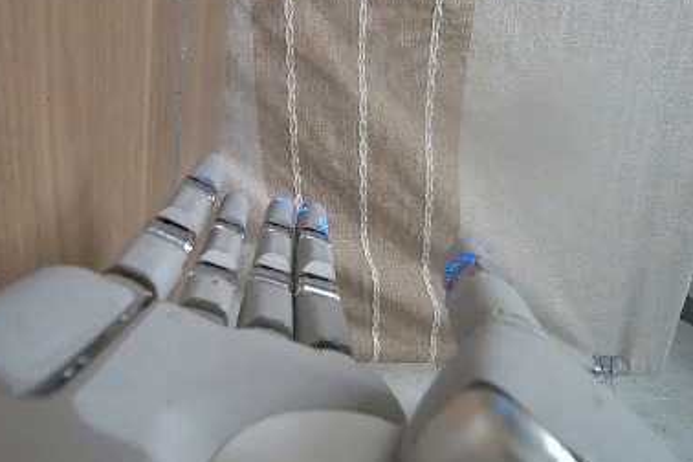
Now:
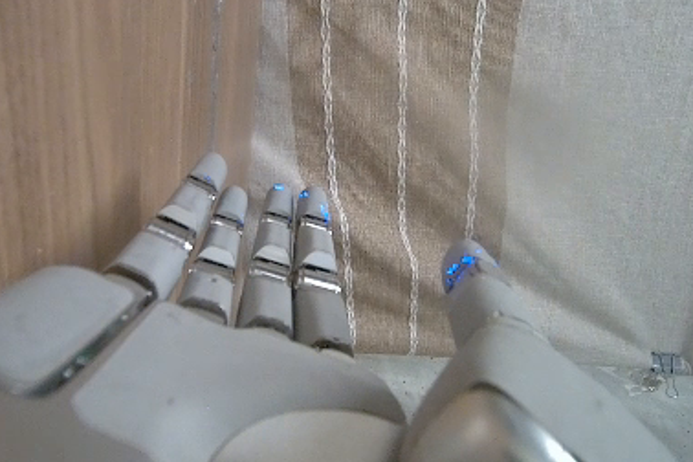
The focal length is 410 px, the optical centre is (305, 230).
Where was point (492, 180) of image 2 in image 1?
[446, 199]
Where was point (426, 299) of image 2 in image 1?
[387, 309]
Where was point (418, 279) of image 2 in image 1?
[380, 291]
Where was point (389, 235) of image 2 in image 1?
[352, 249]
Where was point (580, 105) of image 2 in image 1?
[525, 131]
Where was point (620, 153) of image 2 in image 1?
[561, 174]
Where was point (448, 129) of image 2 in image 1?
[405, 151]
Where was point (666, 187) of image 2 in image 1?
[602, 206]
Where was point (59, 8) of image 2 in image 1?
[33, 114]
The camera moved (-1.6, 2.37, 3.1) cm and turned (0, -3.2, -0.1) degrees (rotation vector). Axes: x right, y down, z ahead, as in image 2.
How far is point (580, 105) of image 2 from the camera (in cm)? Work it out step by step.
Same point in image 1: (525, 131)
Lens distortion: small, but non-square pixels can throw off triangulation
Estimated depth ≈ 59.2 cm
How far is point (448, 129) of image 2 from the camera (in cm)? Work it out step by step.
Same point in image 1: (405, 151)
Lens distortion: small, but non-square pixels can throw off triangulation
Estimated depth ≈ 60.3 cm
